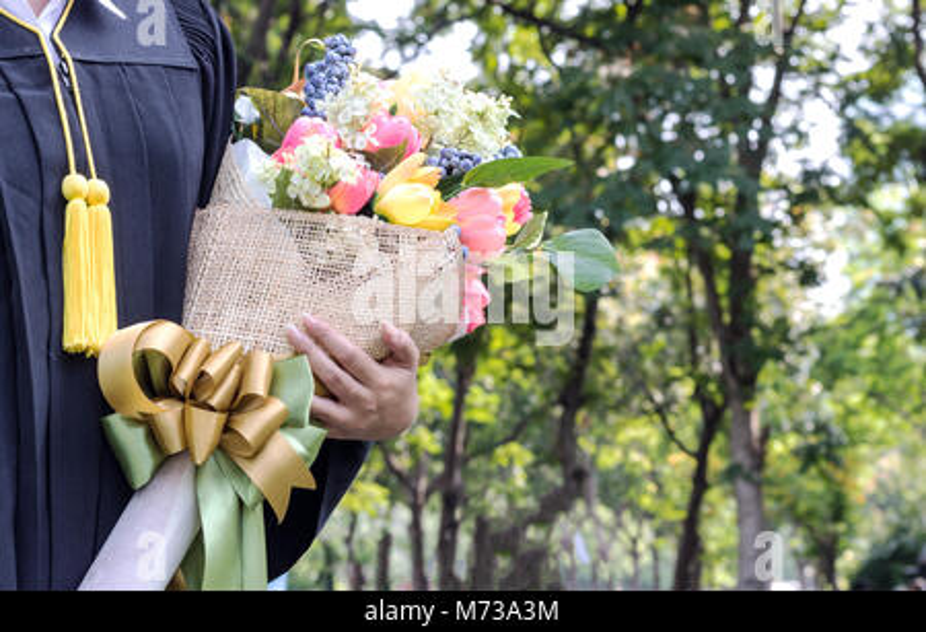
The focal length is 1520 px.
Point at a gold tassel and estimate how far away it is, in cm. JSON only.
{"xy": [87, 266], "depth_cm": 117.7}
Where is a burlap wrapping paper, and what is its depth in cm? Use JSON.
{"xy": [315, 274], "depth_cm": 123.4}
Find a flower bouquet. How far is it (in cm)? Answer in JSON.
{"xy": [328, 254], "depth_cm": 122.3}
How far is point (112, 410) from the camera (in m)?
1.204
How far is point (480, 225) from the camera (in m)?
1.276
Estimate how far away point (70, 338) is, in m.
1.164
